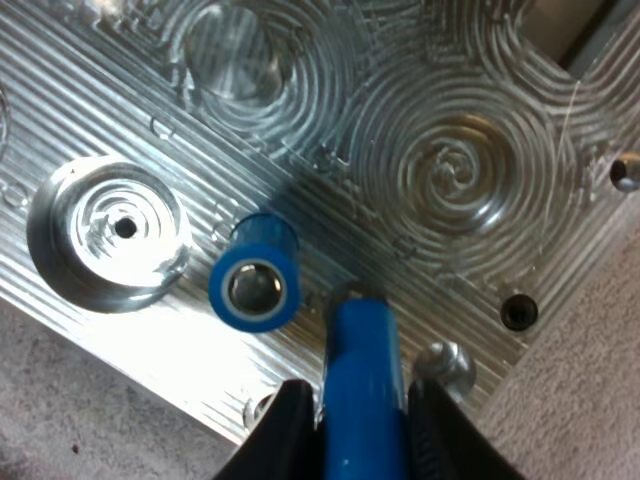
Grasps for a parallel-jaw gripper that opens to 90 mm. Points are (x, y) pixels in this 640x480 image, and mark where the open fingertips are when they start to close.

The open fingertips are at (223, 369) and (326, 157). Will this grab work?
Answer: Yes

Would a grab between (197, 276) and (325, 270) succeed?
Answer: Yes

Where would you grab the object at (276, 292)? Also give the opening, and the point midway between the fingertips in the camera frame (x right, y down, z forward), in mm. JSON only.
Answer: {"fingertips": [[177, 238], [343, 277]], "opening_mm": 41, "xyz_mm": [-16, 2, 147]}

